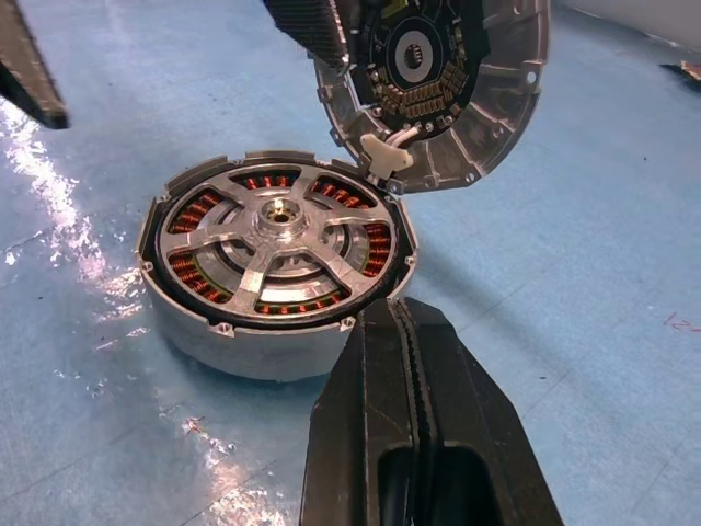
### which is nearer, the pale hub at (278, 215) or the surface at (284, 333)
surface at (284, 333)

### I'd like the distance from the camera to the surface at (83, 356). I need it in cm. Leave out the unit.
14.7

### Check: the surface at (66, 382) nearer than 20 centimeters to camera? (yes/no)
yes

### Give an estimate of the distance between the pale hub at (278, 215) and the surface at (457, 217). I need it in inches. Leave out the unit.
4.0

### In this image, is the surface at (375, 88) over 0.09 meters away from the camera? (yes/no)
yes

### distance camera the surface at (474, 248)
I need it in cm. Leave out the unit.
20.3

